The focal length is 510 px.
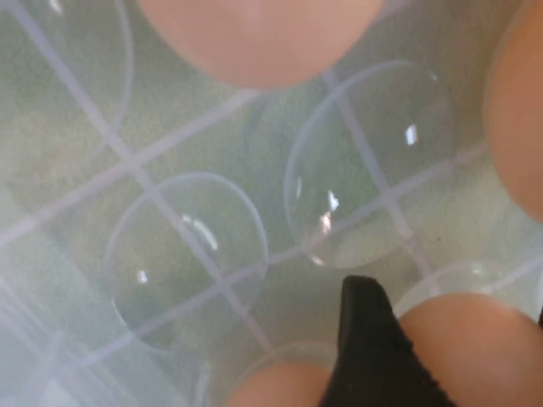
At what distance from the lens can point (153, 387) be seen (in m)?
0.146

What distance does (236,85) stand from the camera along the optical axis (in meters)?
0.084

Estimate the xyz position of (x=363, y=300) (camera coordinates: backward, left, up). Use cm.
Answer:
(-10.4, -1.8, -1.9)

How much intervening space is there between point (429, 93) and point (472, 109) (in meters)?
0.011

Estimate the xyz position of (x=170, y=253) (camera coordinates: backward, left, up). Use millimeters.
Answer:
(-127, 25, -11)

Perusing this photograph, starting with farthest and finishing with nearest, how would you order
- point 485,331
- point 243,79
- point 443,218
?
point 443,218 > point 485,331 > point 243,79

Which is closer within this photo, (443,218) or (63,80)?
(63,80)

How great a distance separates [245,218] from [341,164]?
2.6 centimetres

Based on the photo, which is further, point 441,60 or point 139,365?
point 139,365

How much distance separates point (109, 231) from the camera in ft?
0.407

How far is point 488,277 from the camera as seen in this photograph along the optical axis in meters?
0.140

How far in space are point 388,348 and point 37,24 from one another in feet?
0.295

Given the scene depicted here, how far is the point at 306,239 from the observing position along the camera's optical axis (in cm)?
12.9

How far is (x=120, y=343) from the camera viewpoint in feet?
0.454

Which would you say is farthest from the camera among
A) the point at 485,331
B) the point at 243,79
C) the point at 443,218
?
the point at 443,218

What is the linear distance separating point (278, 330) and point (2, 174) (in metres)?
0.077

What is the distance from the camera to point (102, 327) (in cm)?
13.6

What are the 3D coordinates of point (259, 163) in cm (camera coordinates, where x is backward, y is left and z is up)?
(-12.0, 0.3, 1.1)

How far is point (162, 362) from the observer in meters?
0.142

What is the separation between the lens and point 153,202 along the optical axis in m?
0.121

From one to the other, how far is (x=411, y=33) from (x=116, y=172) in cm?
7.1

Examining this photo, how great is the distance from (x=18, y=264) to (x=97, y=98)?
0.047 m

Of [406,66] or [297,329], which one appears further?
[297,329]
